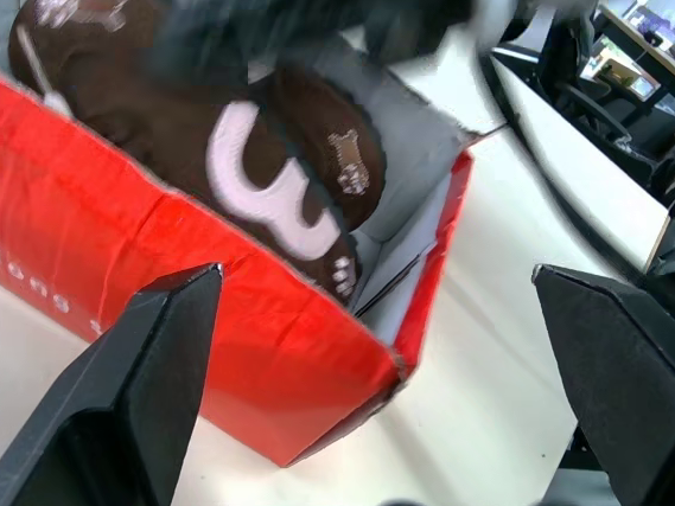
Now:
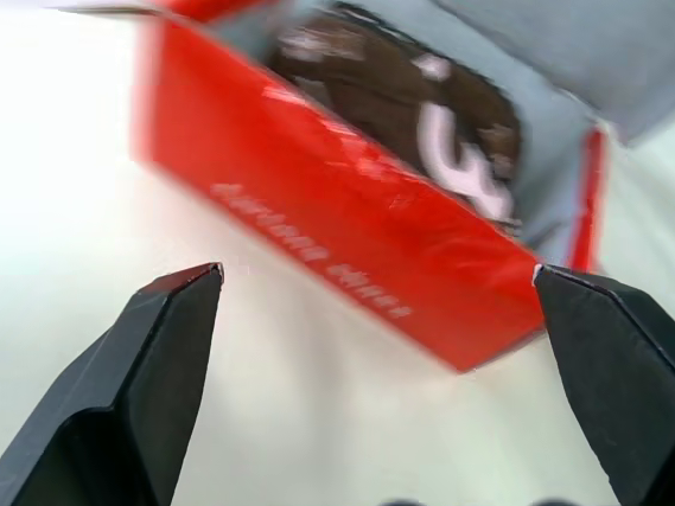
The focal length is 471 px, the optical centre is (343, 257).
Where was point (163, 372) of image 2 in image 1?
on the gripper
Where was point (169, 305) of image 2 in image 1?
on the gripper
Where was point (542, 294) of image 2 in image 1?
on the gripper
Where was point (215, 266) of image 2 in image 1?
on the gripper
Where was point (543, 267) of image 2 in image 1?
on the gripper
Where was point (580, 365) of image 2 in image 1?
on the gripper
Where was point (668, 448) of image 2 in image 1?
on the gripper
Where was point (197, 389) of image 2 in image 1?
on the gripper
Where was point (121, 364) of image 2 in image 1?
on the gripper
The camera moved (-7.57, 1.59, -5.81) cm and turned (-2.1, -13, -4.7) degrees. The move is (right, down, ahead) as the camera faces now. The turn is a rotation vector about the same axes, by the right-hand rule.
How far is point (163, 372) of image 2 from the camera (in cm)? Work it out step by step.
Match in image 1: it moves with the camera, so can't triangulate
Estimated depth ≈ 6.9 cm
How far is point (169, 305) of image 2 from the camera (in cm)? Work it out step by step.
Match in image 1: it moves with the camera, so can't triangulate
Estimated depth ≈ 7.4 cm
